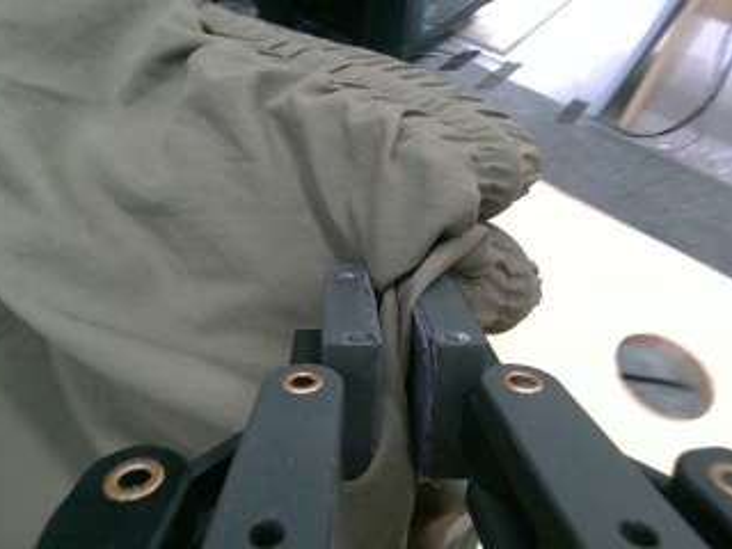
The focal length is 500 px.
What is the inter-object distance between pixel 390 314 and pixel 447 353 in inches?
0.69

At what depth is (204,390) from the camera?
0.099 m

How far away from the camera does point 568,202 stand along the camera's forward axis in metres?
0.332

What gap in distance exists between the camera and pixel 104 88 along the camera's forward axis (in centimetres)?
13.0

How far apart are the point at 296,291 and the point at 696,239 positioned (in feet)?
4.406

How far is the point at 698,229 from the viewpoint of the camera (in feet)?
3.963

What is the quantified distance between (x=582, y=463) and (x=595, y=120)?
5.200 feet

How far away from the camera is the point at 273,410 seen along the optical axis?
62 mm

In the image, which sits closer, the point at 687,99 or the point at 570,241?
the point at 570,241

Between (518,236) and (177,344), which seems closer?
(177,344)

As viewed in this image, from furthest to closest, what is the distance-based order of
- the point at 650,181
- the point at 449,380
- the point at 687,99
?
the point at 687,99
the point at 650,181
the point at 449,380

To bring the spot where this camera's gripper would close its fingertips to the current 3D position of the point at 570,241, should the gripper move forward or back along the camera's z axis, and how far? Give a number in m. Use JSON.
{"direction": "forward", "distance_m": 0.199}

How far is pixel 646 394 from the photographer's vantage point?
0.254 metres

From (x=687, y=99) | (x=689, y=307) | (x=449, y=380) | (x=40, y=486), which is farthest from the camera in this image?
(x=687, y=99)

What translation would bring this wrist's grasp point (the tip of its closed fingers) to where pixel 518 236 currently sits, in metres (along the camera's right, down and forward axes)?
(0.090, -0.030, 0.199)

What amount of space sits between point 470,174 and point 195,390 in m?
0.069

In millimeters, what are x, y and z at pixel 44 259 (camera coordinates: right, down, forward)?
(-77, -4, 115)

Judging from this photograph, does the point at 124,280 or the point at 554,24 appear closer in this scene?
the point at 124,280

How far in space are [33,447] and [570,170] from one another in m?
1.331

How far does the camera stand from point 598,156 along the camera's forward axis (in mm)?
1344

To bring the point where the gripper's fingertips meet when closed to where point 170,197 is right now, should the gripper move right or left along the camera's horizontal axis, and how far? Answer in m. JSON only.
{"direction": "left", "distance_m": 0.046}

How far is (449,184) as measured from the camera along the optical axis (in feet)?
0.305

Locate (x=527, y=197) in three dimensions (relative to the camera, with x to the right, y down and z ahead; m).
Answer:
(0.105, -0.050, 0.331)

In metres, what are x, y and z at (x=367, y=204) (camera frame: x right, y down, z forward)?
(0.000, -0.014, 0.098)

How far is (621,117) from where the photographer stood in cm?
144.4

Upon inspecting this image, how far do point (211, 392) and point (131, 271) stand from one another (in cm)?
3.6

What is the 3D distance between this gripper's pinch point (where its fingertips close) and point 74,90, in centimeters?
10.3
